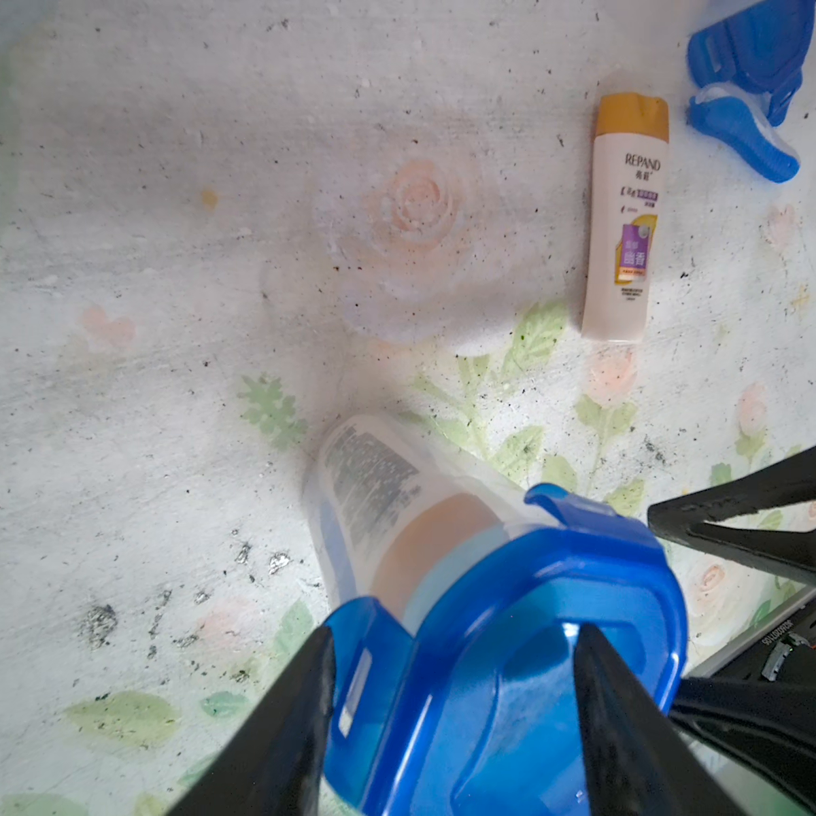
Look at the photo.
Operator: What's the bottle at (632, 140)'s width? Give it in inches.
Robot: About 1.4 in.
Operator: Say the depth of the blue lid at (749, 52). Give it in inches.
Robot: About 11.0 in.
